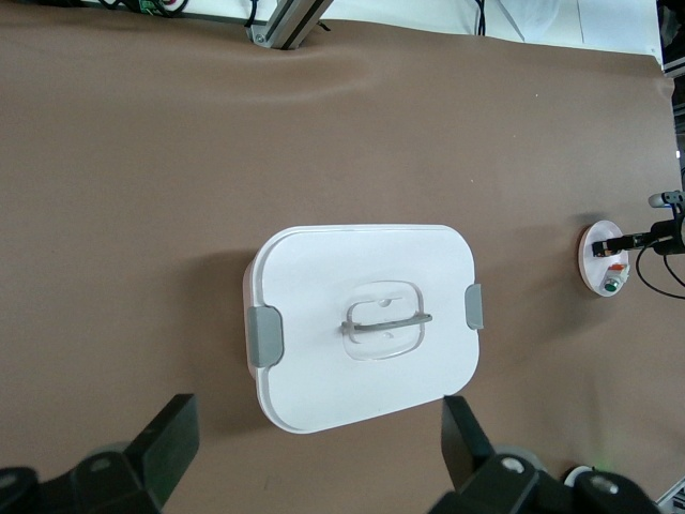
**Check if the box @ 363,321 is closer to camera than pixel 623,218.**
yes

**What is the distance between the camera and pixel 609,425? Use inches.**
Estimated at 39 inches.

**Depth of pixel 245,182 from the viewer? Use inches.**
Pixel 245,182 sits about 24 inches away.

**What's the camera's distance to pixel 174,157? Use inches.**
Somewhere near 22 inches.

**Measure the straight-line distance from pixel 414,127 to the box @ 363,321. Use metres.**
Around 0.41 metres, point to point.

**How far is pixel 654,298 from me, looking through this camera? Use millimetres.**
Maybe 1110 millimetres.

